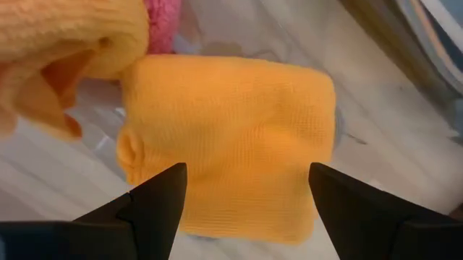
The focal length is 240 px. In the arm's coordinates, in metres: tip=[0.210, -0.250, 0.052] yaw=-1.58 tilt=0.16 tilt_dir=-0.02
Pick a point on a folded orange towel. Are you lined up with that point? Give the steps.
Folded orange towel: at (231, 145)
Going straight down, the gripper lands at: (250, 158)
Error right in the image ≈ -0.009 m
Error up in the image ≈ 0.008 m
Image right, in the arm's axes = (cos(yaw), sin(yaw)) = (cos(-1.58), sin(-1.58)) = (-0.009, -1.000)
Image up, in the arm's axes = (-sin(yaw), cos(yaw)) = (1.000, -0.009)
Move = error right * image right + error up * image up = -0.009 * (-0.009, -1.000) + 0.008 * (1.000, -0.009) = (0.008, 0.009) m
Goal = tip + move = (0.210, -0.250) + (0.008, 0.009) = (0.218, -0.241) m
Distance to move = sqrt(0.008^2 + 0.009^2) = 0.012 m
Lined up (within 0.02 m)? 0.012 < 0.02, so yes
